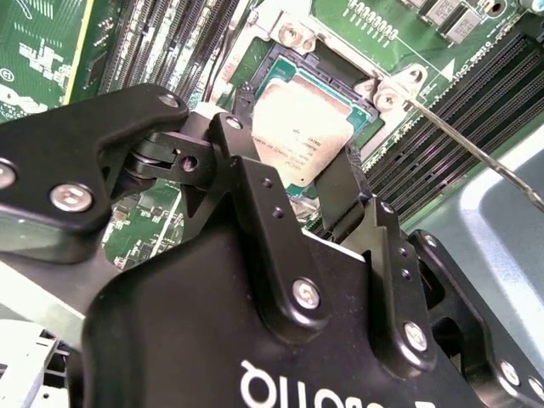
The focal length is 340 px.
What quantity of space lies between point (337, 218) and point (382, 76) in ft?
0.191

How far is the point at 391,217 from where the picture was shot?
0.119 metres

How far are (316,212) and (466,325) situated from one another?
0.090 m

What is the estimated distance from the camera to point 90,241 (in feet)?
0.210

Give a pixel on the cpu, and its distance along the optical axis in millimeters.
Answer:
(297,136), 143 millimeters

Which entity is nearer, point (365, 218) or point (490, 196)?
point (365, 218)

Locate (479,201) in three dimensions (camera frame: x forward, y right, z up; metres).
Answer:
(0.161, 0.101, 0.000)

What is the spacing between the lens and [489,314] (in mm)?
103

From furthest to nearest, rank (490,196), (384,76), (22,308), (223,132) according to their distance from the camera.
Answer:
(490,196) > (384,76) > (223,132) > (22,308)

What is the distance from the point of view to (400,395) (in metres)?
0.069

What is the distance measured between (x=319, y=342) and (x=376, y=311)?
0.021 metres

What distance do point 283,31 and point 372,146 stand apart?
0.211 feet

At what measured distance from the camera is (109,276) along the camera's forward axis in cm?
6.7

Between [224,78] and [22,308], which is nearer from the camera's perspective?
[22,308]

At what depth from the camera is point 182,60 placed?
12.8cm

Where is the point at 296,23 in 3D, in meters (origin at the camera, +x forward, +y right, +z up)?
(0.117, 0.009, 0.062)

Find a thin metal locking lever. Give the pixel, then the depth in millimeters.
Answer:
[476, 152], 101 millimeters

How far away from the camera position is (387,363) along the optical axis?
72 mm

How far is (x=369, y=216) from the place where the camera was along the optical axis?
0.119 metres
